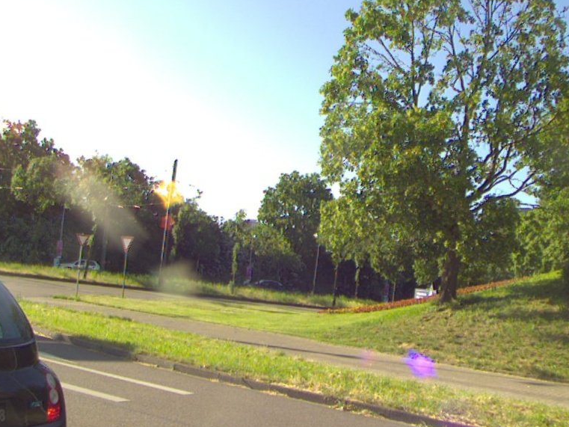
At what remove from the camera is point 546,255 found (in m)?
51.2

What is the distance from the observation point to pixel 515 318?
21259mm

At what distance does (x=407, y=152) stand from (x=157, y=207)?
59.7 metres

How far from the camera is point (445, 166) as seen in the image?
2293 cm

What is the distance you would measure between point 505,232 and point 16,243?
62214 mm

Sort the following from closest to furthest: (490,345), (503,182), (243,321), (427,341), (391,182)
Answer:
(490,345) → (427,341) → (391,182) → (503,182) → (243,321)

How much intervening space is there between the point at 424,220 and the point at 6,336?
18733 mm

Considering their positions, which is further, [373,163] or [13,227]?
[13,227]

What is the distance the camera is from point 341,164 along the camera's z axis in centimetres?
2197

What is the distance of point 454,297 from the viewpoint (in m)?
24.4

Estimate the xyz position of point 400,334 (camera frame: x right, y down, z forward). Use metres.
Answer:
(3.53, 3.57, 22.36)

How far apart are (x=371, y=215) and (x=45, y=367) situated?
16.6 meters

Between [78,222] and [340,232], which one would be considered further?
[78,222]

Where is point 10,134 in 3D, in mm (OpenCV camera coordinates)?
(-28376, -7822, 76665)

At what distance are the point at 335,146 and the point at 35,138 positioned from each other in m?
62.9

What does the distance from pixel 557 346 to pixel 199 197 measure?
154 ft

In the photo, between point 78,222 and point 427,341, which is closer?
point 427,341

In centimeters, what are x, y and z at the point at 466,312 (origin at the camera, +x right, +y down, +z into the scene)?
(566, 299, 2293)

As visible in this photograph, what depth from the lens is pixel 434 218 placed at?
22685 mm

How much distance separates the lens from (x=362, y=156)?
77.8 ft

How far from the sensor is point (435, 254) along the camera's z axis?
41490 millimetres

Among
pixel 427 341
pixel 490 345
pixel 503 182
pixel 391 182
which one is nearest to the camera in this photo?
pixel 490 345

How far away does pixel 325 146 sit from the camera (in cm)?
2282
